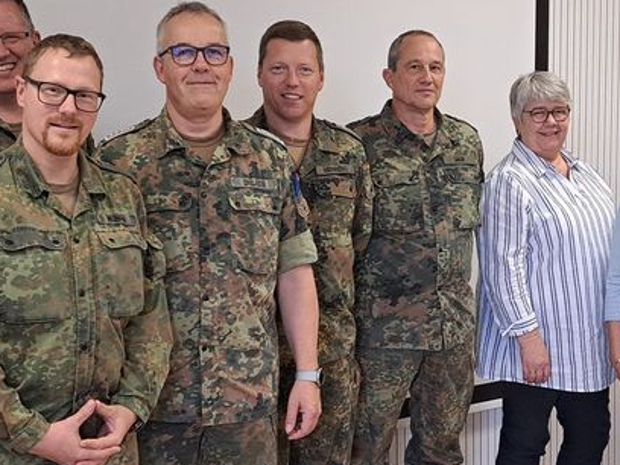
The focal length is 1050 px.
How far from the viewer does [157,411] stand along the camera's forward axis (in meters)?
2.56

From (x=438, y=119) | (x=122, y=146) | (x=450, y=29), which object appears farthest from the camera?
(x=450, y=29)

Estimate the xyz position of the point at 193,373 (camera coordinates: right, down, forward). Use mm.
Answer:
(-283, 342, 2561)

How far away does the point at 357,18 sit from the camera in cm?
384

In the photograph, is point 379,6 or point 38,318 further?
point 379,6

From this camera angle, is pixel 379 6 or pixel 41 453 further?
pixel 379 6

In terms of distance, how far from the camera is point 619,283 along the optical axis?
3367 millimetres

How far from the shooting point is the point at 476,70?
4.22 metres

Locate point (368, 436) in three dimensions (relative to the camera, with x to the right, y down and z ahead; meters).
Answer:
(0.18, 0.63, 3.21)

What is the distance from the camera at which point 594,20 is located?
182 inches

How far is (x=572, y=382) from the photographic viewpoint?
11.2ft

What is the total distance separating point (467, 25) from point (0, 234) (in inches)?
98.6

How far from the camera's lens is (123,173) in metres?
2.47

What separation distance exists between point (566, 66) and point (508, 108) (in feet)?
1.26

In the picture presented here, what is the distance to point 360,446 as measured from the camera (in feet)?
10.6

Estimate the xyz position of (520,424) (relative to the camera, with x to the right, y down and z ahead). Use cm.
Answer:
(70, 64, 350)

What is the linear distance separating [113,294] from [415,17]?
7.00 ft

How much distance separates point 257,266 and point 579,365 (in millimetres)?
1304

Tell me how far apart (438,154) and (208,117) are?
37.5 inches

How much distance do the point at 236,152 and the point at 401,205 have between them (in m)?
0.75

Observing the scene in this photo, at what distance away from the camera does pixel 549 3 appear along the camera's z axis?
4438 millimetres

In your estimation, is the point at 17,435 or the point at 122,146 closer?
the point at 17,435

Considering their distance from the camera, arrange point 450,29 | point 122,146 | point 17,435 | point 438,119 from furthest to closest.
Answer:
point 450,29 > point 438,119 > point 122,146 > point 17,435
